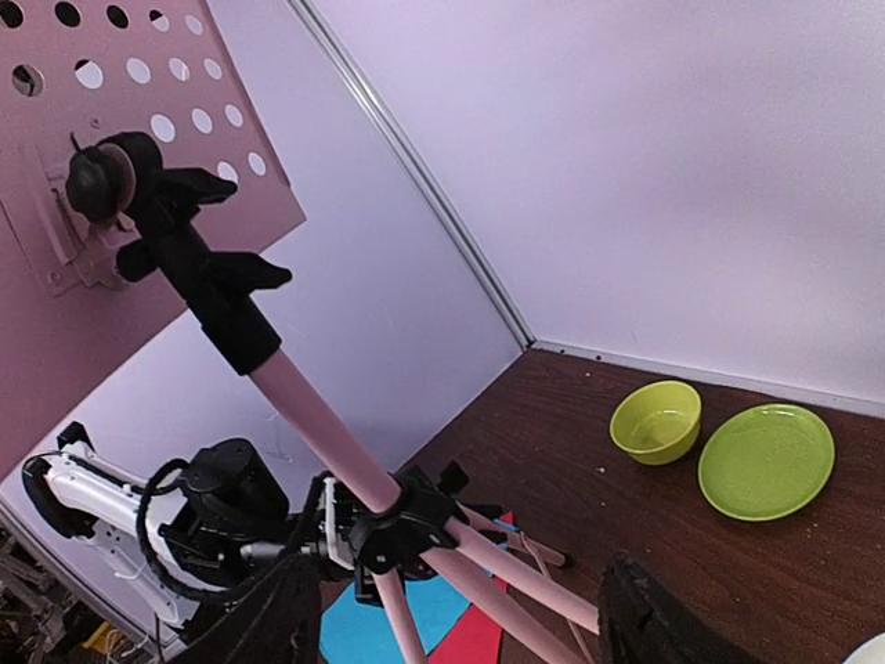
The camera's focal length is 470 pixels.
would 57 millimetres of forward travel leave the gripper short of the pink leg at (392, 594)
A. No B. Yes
B.
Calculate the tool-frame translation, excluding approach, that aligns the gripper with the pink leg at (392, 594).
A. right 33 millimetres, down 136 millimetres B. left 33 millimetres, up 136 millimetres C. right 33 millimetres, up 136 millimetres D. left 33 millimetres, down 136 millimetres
D.
